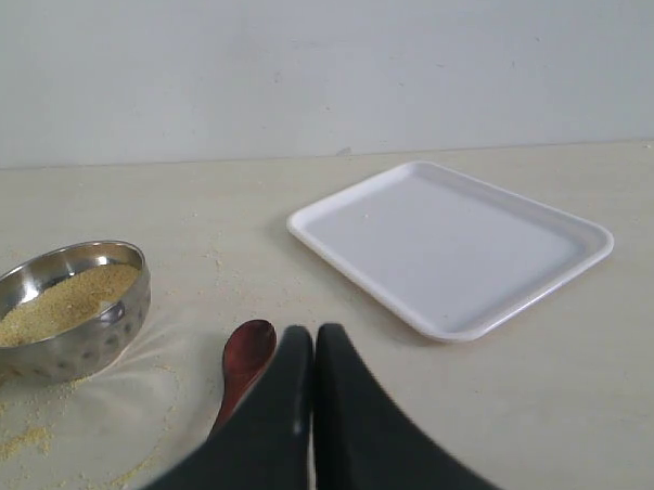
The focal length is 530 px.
Question: distance camera point (522, 230)
Report lengths in centimeters.
Answer: That's 49.5cm.

Question: distance camera point (457, 231)
Report lengths in centimeters.
Answer: That's 51.0cm.

Question: distance camera point (298, 375)
Report lengths in centimeters.
Answer: That's 9.3cm.

Question: distance camera point (265, 426)
Report lengths in centimeters.
Answer: That's 7.8cm.

Question: distance camera point (487, 240)
Report lengths in centimeters.
Answer: That's 49.0cm.

Question: distance camera point (303, 308)
Report lengths in centimeters.
Answer: That's 45.4cm.

